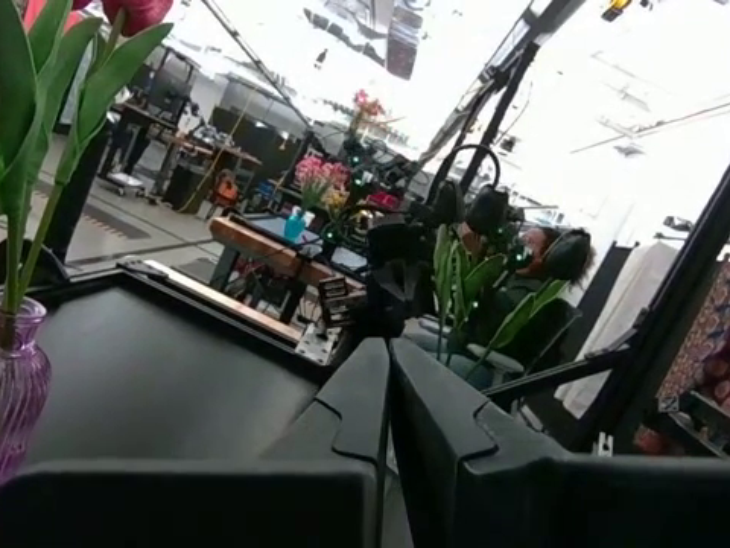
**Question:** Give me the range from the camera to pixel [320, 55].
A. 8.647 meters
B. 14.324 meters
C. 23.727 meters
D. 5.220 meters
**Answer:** D

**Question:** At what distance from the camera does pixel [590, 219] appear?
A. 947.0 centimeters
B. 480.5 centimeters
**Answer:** B

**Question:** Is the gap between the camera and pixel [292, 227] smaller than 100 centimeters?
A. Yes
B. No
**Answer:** B

